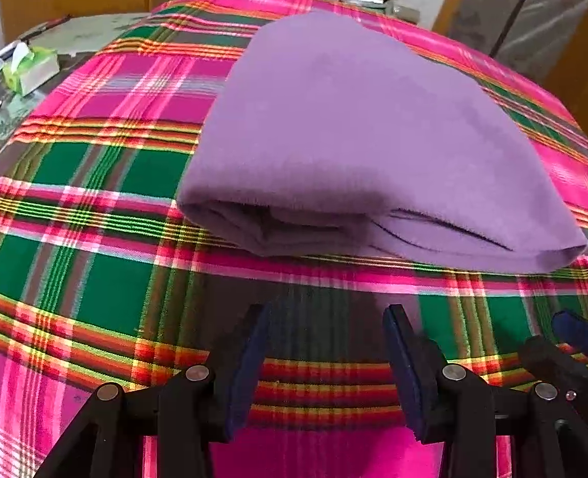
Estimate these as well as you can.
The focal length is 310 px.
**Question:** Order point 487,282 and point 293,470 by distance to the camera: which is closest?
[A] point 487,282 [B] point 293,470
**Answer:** B

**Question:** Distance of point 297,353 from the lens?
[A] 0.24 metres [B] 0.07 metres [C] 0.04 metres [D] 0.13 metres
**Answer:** D

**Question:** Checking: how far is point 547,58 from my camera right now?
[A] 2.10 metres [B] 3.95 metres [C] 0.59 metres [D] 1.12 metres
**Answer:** D

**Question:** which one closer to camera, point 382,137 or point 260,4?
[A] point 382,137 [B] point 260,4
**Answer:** A

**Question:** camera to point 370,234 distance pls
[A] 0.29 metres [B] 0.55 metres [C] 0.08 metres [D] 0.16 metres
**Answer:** D

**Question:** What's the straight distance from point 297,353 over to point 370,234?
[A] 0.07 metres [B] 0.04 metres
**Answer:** A

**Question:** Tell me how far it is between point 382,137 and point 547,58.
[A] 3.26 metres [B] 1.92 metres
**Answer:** B

